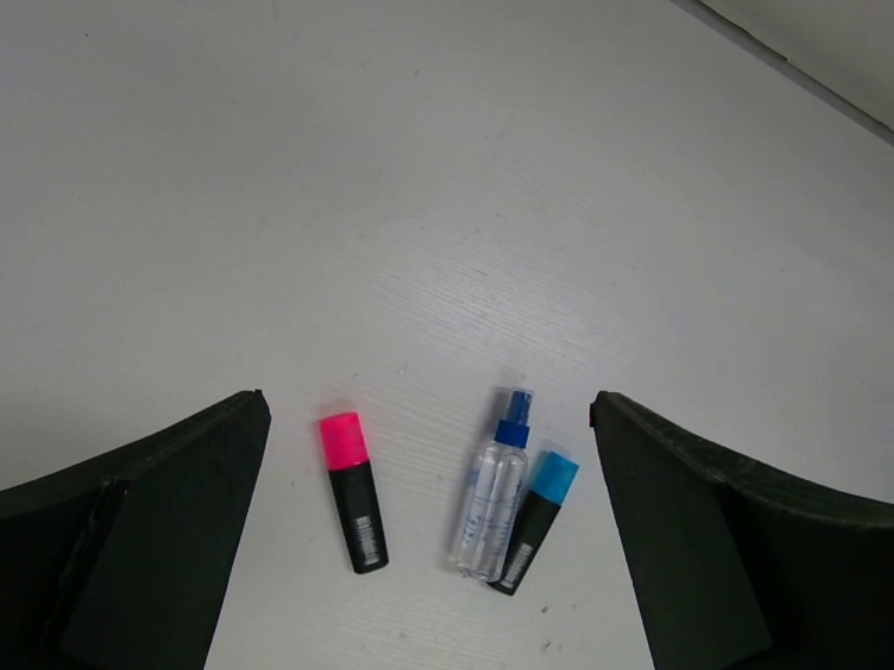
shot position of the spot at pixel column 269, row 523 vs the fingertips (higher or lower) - lower
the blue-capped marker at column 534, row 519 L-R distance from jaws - 6.5cm to the right
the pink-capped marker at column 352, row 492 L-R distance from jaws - 5.7cm to the left
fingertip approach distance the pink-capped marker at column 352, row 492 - 6.5cm
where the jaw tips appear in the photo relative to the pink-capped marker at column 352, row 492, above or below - above
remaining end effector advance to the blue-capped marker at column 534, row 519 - 6.5cm
